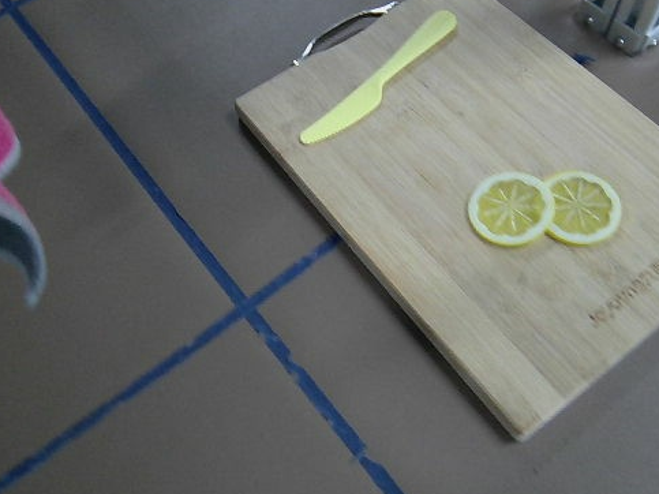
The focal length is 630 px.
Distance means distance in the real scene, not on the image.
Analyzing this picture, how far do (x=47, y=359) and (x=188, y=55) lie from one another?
305 millimetres

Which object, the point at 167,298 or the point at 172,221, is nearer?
the point at 167,298

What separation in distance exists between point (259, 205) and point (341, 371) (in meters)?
0.153

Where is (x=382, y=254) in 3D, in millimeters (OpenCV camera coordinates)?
(38, 5, 453)

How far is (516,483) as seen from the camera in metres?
0.378

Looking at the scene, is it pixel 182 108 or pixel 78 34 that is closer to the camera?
pixel 182 108

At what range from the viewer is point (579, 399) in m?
0.392

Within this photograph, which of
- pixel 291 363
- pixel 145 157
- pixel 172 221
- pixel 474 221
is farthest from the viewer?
pixel 145 157

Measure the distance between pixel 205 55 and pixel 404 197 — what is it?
25.0 centimetres

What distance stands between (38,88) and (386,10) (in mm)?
330

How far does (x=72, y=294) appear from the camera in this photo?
470 mm

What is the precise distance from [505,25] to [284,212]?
0.881 ft

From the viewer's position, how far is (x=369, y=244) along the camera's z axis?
45.7cm

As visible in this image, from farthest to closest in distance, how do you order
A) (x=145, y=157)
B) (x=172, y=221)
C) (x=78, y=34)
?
(x=78, y=34) → (x=145, y=157) → (x=172, y=221)

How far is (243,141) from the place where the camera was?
536 millimetres

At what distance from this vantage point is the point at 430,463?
1.276ft

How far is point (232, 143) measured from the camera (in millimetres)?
535

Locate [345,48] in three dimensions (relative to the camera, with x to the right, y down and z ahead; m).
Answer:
(0.015, -0.176, 0.564)

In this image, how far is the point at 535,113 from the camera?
50.9 centimetres

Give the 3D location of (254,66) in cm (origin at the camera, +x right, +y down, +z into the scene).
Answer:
(-6.8, -16.5, 58.2)

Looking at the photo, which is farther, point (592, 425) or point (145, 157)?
point (145, 157)

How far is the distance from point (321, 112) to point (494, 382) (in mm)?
262

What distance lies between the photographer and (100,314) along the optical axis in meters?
0.460
